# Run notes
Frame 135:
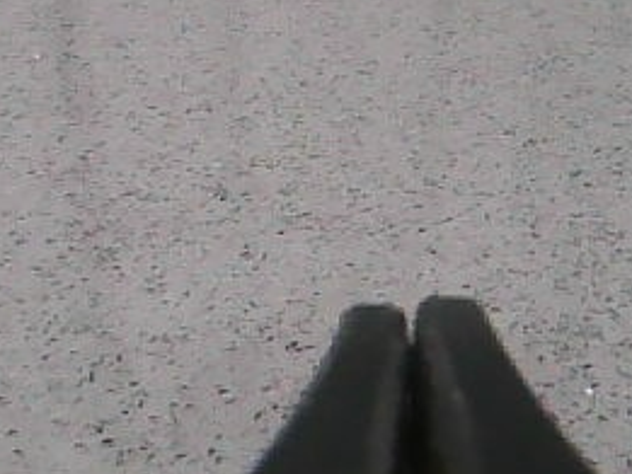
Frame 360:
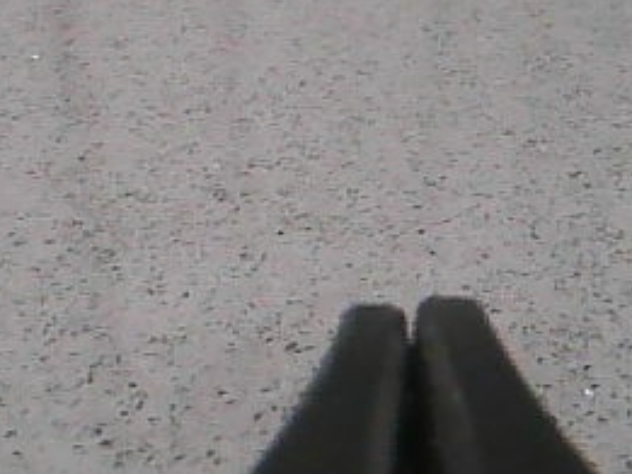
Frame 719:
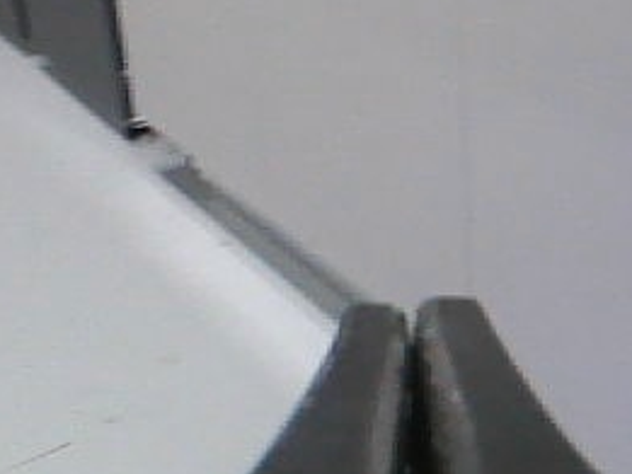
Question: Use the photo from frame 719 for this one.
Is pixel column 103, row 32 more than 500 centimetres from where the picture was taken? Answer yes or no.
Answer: No.

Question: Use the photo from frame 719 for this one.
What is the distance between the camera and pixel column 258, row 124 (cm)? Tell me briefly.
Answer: That's 171.4 centimetres.

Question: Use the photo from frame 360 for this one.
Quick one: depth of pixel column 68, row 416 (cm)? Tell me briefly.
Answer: About 28.6 centimetres from the camera.

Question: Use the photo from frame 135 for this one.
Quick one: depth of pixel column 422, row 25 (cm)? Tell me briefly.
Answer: Roughly 47.9 centimetres from the viewpoint.

